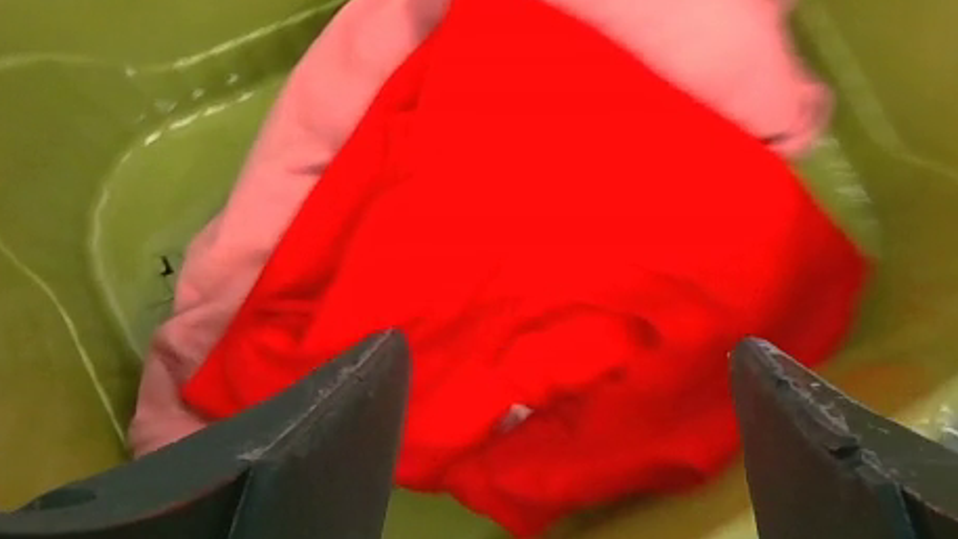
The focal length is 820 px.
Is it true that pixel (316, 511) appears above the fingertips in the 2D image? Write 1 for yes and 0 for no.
0
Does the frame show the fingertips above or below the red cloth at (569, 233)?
below
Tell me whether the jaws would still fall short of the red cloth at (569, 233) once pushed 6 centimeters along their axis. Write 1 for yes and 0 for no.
1
